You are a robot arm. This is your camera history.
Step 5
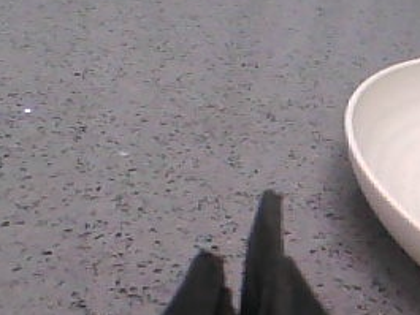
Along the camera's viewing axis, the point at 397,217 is twenty-four centimetres out.
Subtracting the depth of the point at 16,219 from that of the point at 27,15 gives eighteen centimetres.
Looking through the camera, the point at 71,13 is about forty-five centimetres away.
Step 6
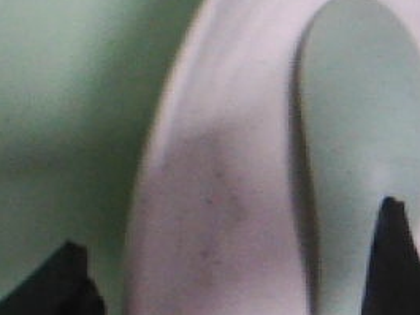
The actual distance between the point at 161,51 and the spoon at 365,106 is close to five centimetres.
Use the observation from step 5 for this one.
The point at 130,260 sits twenty-five centimetres from the camera.
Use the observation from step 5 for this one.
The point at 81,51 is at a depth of forty centimetres.
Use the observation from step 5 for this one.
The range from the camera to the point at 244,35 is forty-five centimetres.
